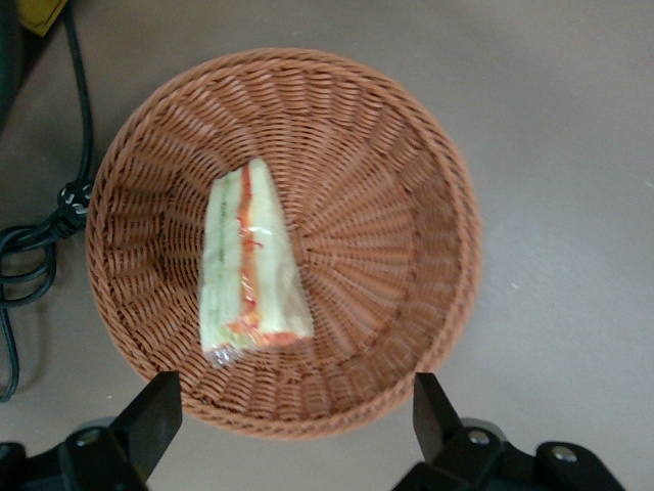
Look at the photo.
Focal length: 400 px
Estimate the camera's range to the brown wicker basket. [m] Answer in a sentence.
It's 0.326 m away.
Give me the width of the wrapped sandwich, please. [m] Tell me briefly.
Approximately 0.065 m.
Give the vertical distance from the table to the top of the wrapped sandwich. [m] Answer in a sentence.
Its top is 0.129 m up.
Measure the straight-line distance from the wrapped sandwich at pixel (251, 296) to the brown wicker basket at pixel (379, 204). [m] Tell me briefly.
About 0.142 m apart.
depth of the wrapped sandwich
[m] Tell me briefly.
About 0.235 m from the camera.
